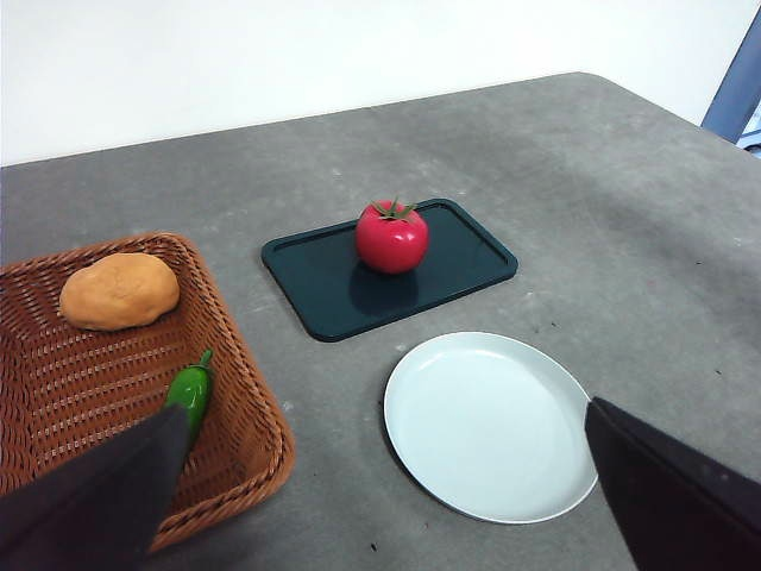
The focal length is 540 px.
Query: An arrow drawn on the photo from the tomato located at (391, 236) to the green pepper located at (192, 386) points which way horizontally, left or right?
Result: left
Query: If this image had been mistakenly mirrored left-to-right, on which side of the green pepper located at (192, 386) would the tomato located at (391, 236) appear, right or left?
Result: left
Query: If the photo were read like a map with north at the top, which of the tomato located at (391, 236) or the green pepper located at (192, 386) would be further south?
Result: the green pepper
